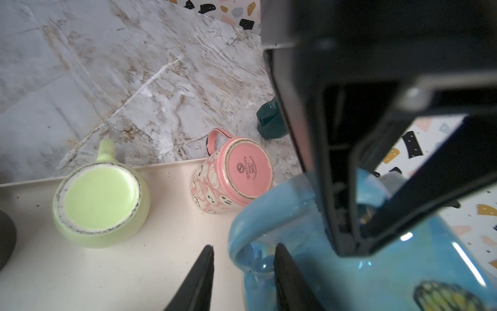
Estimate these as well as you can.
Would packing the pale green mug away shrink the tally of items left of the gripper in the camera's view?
yes
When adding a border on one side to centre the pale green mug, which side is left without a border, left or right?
right
